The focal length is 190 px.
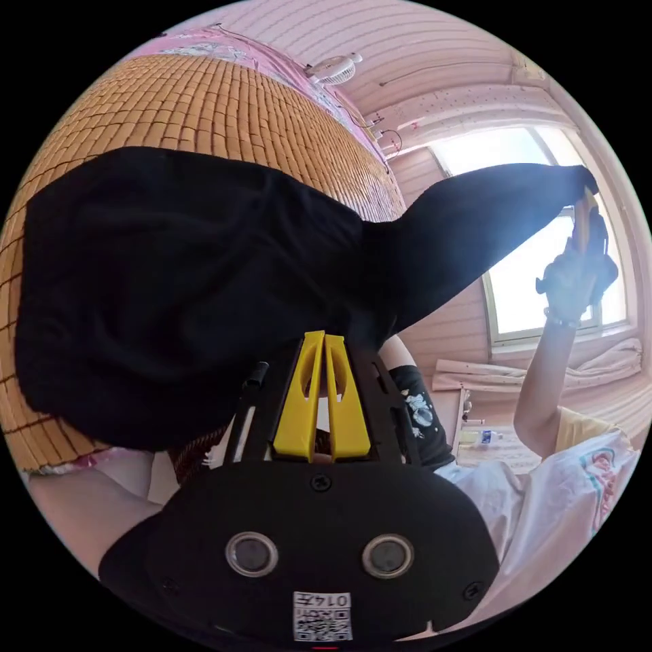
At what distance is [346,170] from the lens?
430 millimetres

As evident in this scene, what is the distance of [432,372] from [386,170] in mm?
1654

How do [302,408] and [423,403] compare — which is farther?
[423,403]

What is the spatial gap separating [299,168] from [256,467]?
415mm

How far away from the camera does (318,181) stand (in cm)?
31.1

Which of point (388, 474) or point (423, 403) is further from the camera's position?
point (423, 403)

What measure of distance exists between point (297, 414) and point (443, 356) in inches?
71.55

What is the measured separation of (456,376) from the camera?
52.98 inches

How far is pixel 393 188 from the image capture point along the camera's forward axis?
2.736 ft

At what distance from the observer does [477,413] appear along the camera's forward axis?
3.859ft

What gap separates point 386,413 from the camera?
7.2cm

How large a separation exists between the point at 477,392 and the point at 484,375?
0.558ft

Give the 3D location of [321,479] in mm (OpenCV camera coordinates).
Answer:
(-2, 45, 47)

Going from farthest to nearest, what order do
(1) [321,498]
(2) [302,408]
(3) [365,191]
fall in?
(3) [365,191], (2) [302,408], (1) [321,498]

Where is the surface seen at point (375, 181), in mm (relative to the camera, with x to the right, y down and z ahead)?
(188, -597, 607)

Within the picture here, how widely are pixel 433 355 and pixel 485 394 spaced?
1.920ft

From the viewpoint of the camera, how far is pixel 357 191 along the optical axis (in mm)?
451

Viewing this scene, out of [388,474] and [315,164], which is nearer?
[388,474]

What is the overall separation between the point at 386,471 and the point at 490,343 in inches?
70.74

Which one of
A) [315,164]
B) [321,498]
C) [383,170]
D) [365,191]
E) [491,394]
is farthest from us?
[491,394]

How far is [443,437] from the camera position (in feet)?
0.917

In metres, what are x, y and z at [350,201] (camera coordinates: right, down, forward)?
(0.056, -0.318, 0.401)

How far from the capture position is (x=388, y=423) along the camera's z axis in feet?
0.223
